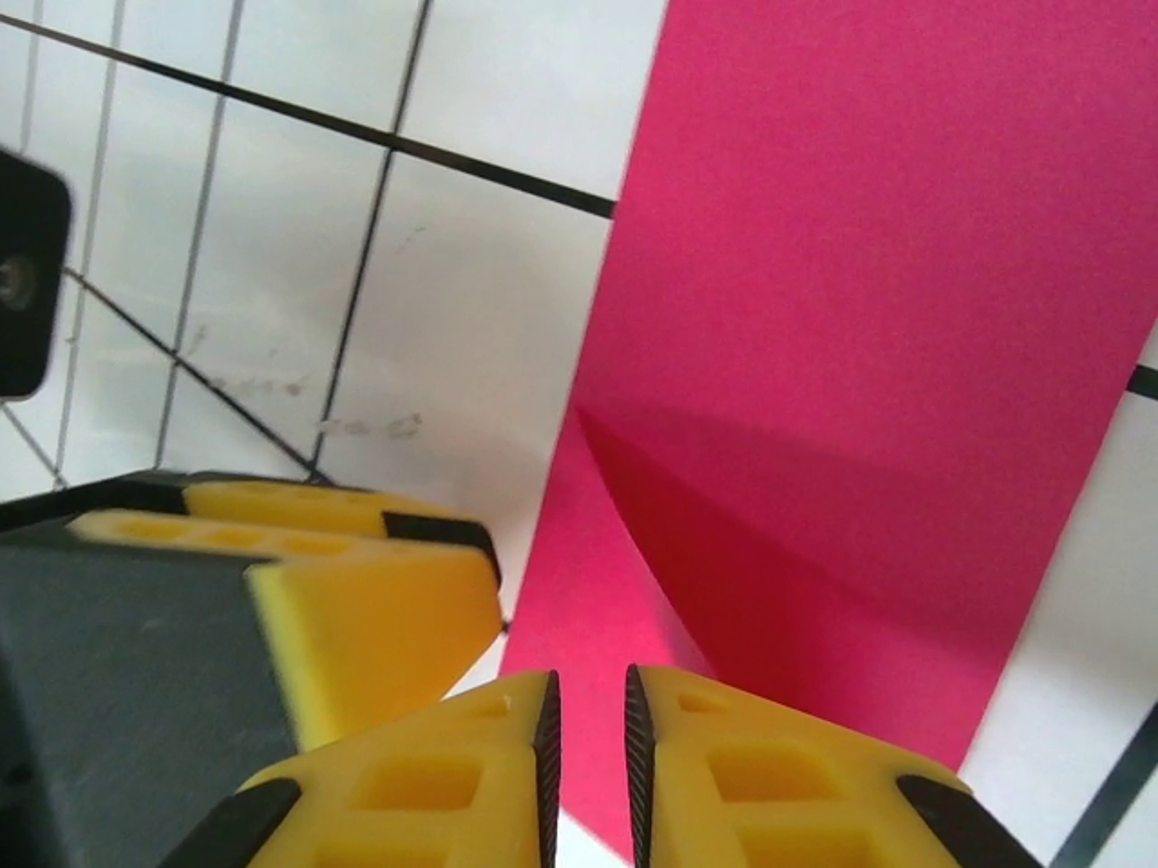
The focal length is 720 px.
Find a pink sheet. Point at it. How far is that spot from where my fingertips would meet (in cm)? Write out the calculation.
Where the fingertips would meet: at (594, 705), depth ~ 9.3 cm
Pink sheet: at (874, 311), depth ~ 12.1 cm
Ahead = object depth - fingertip depth = 12.1 - 9.3 = 2.8 cm
Right of the fingertips ~ 4.8 cm
Down from the fingertips ~ -5.6 cm
Total distance = sqrt(ahead**2 + right**2 + down**2) = sqrt(2.8**2 + 4.8**2 + (-5.6)**2) = 7.9 cm
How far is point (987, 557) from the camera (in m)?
0.112
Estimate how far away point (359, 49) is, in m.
0.203
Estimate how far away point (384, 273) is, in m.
0.198
